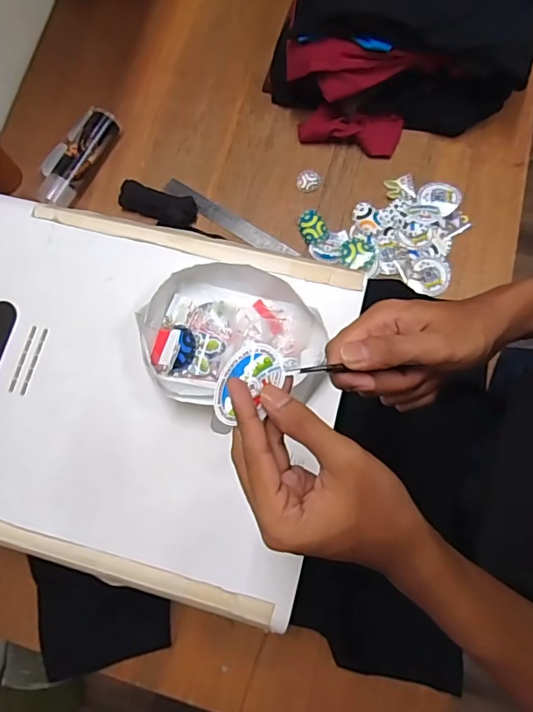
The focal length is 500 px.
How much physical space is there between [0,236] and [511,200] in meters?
0.726

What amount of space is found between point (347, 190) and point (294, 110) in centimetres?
17.1

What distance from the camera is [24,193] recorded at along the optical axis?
0.843m

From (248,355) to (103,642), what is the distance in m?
0.554

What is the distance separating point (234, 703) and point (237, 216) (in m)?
0.678

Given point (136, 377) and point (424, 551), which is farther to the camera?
point (136, 377)

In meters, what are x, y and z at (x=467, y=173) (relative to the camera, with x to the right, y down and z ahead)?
(0.314, -0.284, 0.758)

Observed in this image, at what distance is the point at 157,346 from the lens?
0.568 m

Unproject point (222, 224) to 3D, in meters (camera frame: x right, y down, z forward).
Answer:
(-0.070, -0.211, 0.788)

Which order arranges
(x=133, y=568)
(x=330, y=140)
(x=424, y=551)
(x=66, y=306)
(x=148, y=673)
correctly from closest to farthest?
(x=424, y=551)
(x=133, y=568)
(x=66, y=306)
(x=148, y=673)
(x=330, y=140)

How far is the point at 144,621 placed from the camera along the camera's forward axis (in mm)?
668

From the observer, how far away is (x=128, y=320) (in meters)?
0.590

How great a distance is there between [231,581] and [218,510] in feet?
0.237

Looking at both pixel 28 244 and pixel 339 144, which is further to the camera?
pixel 339 144

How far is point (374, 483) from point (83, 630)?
56.5 cm

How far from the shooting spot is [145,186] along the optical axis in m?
0.809

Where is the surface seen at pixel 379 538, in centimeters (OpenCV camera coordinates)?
(6.5, 10.4, 28.7)

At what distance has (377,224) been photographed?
749 mm

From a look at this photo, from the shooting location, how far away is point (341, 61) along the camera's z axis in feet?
2.283

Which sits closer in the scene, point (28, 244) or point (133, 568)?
point (133, 568)

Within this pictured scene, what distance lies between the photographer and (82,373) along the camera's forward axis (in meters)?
0.592

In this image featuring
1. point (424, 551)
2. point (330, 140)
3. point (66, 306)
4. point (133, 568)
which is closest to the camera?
point (424, 551)

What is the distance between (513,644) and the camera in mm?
299
